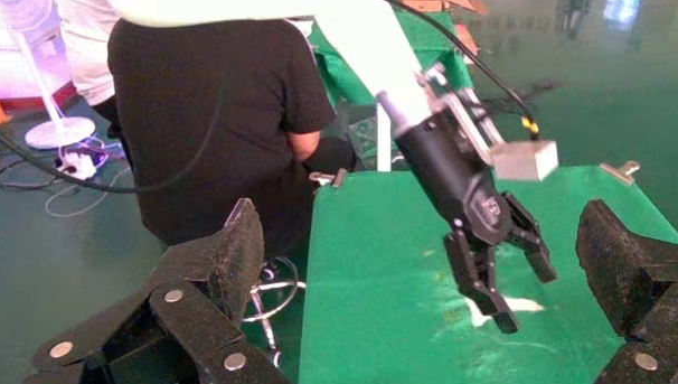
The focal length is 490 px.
> How far is the spot at pixel (81, 273) from where the picture was taken in centimetres?
178.8
> Can you tell me which is farther away, the spot at pixel (88, 231) or the spot at pixel (545, 233)?
spot at pixel (88, 231)
> Who's closer to the camera, the spot at pixel (530, 326) or the spot at pixel (50, 292)?
spot at pixel (530, 326)
> Of the two, the spot at pixel (336, 242) and the spot at pixel (495, 361), which is closest to the camera?
spot at pixel (495, 361)
> Find the real distance, not the image one, between the spot at pixel (81, 273) and the spot at pixel (336, 242). Report lengths in centimetres.
136.3
> Straight-line distance, the spot at pixel (545, 233) to the spot at pixel (495, 361) in centimetres?
26.5
